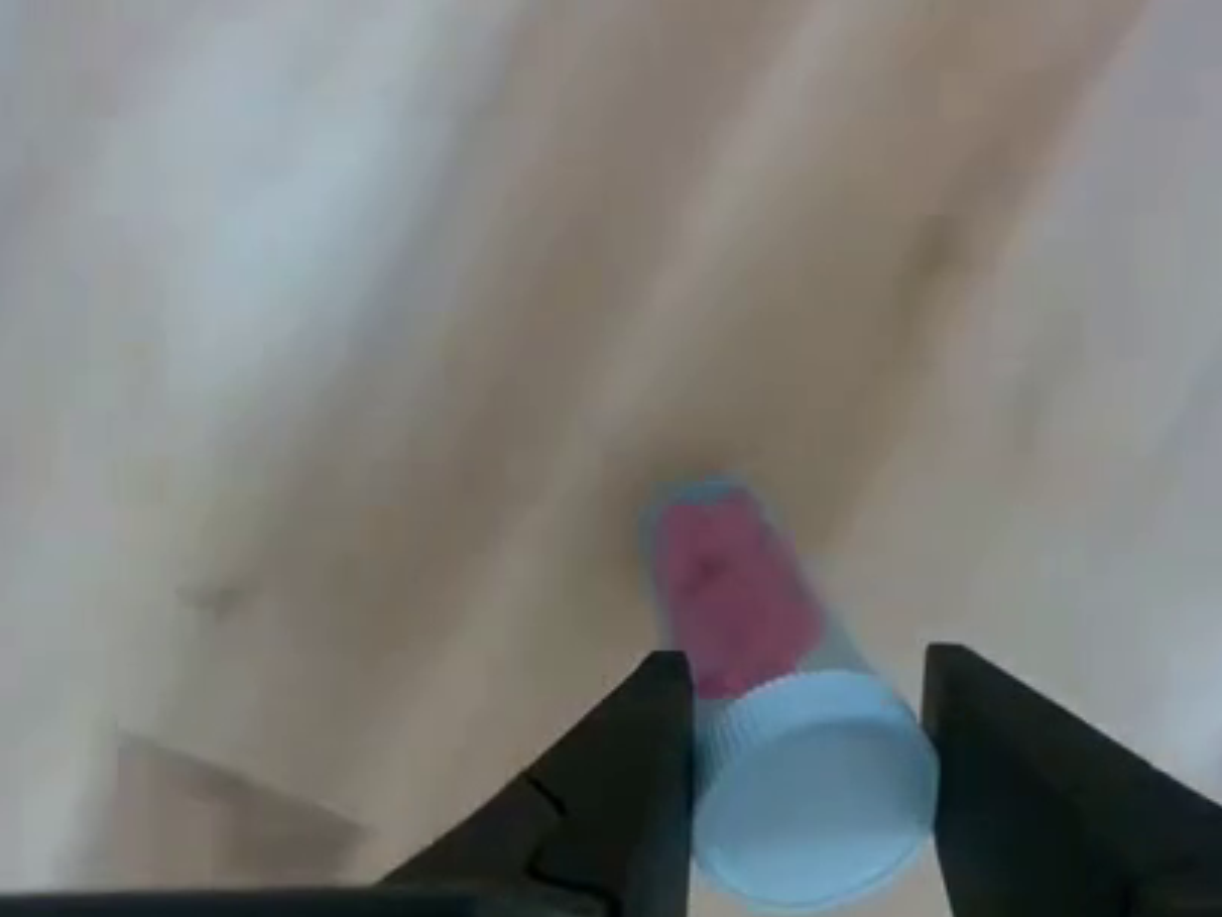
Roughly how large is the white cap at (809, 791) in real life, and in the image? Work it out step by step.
Actual size ≈ 2.3 cm
Opposite edges: (697, 791), (936, 791)
Size in pixels = 936 - 697 = 239 px
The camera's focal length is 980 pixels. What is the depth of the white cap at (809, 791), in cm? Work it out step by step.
Depth = focal length · actual size / size in pixels = 980 · 2.3 / 239 = 9.4 cm
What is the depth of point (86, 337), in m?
0.130
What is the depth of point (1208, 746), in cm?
17.9
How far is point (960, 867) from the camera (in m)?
0.091
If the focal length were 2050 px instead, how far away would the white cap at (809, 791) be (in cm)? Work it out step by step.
Depth = focal length · actual size / size in pixels = 2050 · 2.3 / 239 = 19.7 cm
